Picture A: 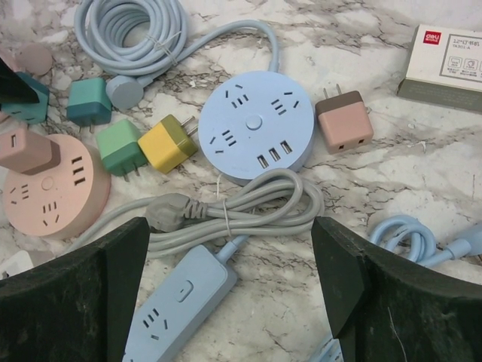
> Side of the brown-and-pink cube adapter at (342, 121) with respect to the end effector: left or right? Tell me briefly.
right
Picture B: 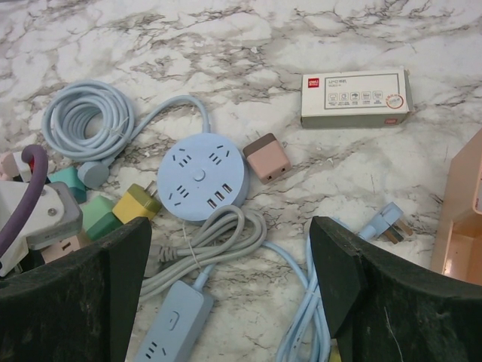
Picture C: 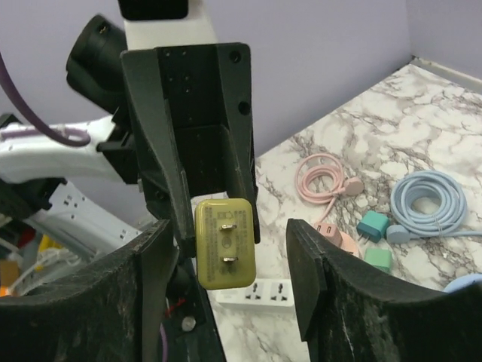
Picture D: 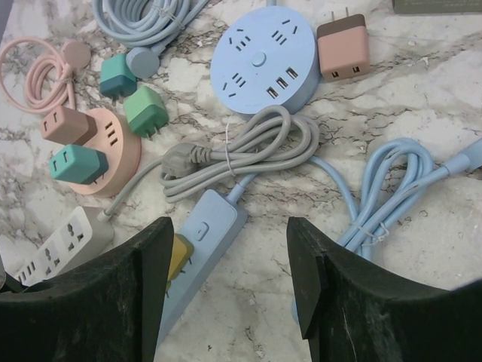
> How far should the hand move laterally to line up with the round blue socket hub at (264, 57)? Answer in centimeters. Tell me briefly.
Probably 2.7 centimetres to the right.
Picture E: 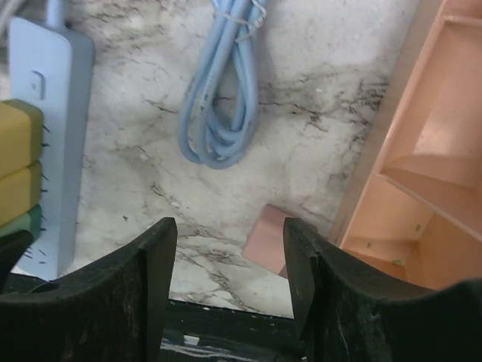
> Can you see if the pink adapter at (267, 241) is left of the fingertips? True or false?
false
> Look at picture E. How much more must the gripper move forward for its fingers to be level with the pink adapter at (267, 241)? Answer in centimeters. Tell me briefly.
3.7 centimetres forward.
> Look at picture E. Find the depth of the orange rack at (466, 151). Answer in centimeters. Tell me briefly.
It's about 17.8 centimetres away.
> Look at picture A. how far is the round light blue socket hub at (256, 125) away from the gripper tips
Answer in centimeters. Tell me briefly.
My estimate: 16.5 centimetres.
